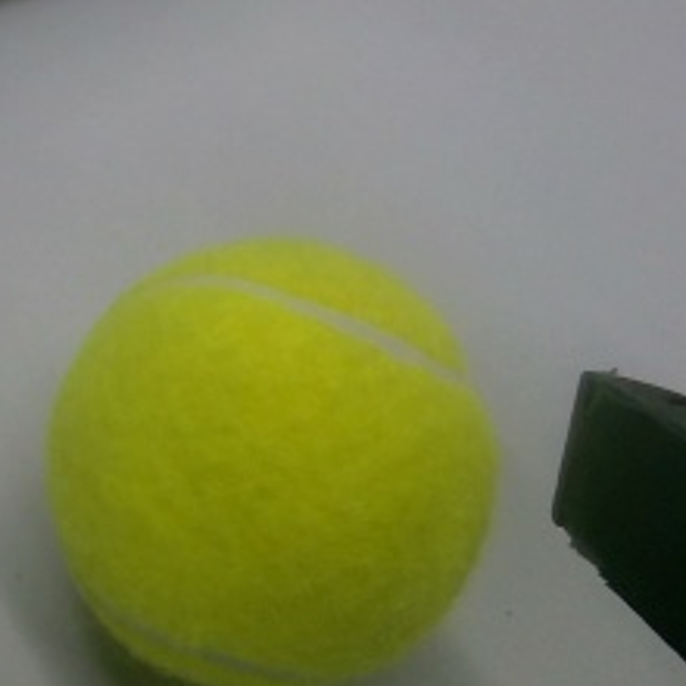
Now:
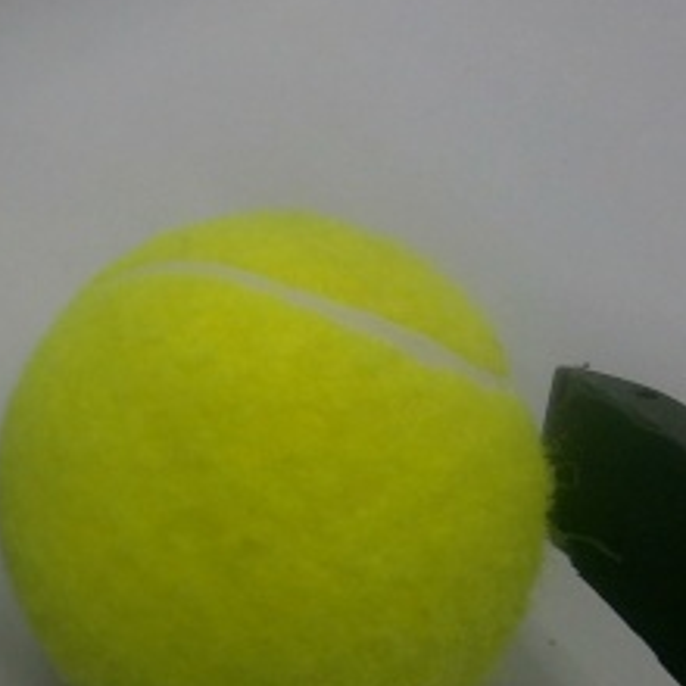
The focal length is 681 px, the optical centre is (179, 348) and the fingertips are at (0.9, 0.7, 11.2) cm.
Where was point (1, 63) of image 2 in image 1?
[30, 94]
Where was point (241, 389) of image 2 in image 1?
[257, 373]
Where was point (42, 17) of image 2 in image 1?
[67, 52]
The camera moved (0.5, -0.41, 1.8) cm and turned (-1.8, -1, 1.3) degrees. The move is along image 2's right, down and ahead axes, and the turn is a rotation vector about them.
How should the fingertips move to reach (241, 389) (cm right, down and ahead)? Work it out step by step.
Match in image 1: (257, 373)
Lens distortion: small
Corrected for the turn = (257, 373) rotated by (1.8, 1, -1.3) degrees = (269, 350)
Disparity in y = 350 - 389 = -39 px
Pixels from centre = 350 - 348 = 2 px
Depth = (focal length * move down - pixels from centre * move ahead) / disparity = (681 * (-0.41) - 2 * 1.8) / (-39) = (-279.21 - 3.6) / (-39) = -282.81 / (-39) = 7.3 cm
Right of the camera = (x - centre x) * depth / focal length = (241 - 179) * 7.3 / 681 = 0.7 cm
Down from the camera = (y - centre y) * depth / focal length = (389 - 348) * 7.3 / 681 = 0.4 cm
From the fingertips = (right, down, depth) - fingertips = (0.7, 0.4, 7.3) - (0.9, 0.7, 11.2) = (-0.2, -0.3, -3.9) cm
Between the fingers? maybe
